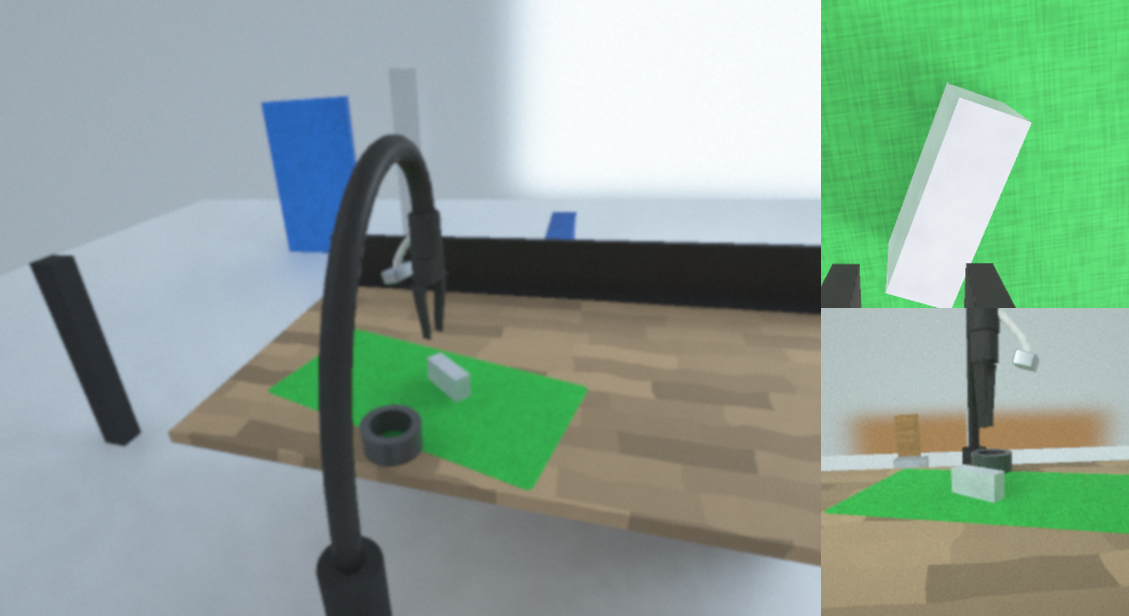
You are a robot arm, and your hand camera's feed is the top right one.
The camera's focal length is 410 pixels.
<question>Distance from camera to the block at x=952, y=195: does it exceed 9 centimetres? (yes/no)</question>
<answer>yes</answer>
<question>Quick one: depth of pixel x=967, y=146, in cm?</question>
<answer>19.0 centimetres</answer>
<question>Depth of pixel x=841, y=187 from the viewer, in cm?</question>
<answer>23.8 centimetres</answer>
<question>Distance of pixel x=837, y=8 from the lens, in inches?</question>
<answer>8.2 inches</answer>
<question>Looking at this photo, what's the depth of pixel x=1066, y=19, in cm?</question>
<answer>23.3 centimetres</answer>
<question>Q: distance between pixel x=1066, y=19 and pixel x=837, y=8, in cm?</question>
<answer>12.3 centimetres</answer>
